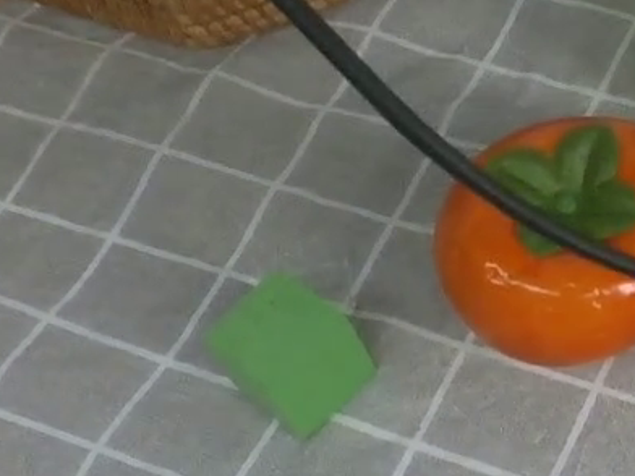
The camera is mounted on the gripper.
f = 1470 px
the spot at pixel column 323, row 135 observed depth: 0.56 m
distance between the spot at pixel column 530, row 329 and the spot at pixel column 572, row 44: 0.15 m
the spot at pixel column 397, row 379 camera distance: 0.49 m
